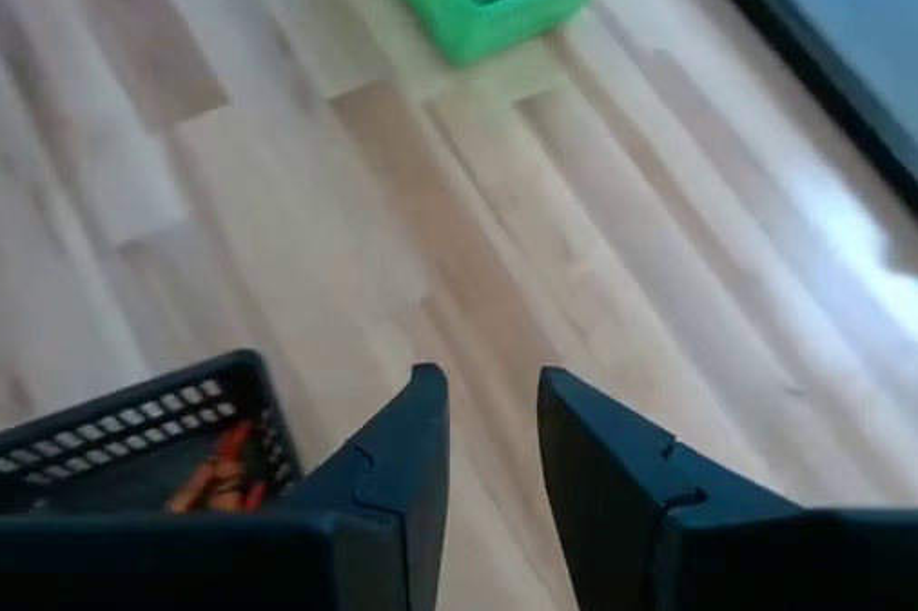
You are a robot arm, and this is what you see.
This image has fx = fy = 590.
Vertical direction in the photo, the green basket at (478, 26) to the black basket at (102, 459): down.
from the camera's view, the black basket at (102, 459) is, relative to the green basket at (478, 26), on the left.
